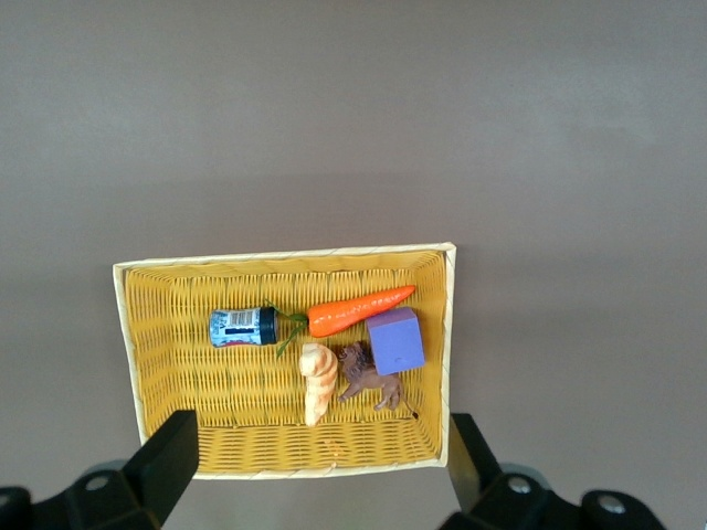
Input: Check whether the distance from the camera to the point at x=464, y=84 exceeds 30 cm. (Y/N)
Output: Y
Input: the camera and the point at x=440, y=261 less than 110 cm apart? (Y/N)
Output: Y
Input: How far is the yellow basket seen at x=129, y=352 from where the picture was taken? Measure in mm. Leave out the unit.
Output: 502
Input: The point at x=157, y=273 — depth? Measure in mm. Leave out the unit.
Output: 507
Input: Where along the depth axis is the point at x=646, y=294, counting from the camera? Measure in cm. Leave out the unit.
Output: 57.7
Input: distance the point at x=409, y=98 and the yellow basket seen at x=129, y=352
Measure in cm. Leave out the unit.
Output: 45.0
